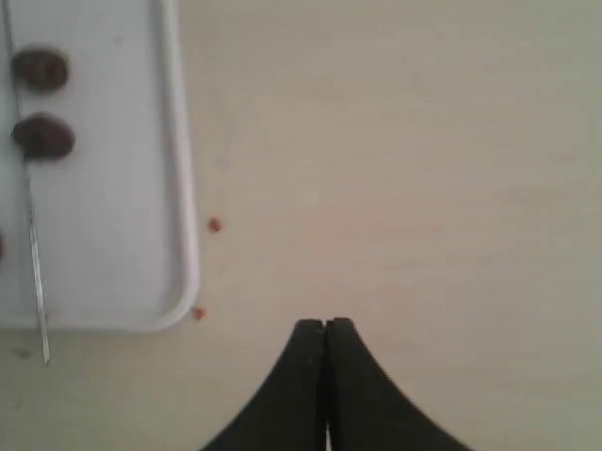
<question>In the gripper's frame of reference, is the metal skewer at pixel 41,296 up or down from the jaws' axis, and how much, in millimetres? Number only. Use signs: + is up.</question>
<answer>-70</answer>
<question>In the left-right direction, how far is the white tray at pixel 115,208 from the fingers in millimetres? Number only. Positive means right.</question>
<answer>-114</answer>
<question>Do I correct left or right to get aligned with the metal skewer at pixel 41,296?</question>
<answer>left</answer>
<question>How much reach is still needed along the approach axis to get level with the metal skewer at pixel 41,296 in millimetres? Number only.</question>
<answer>158</answer>
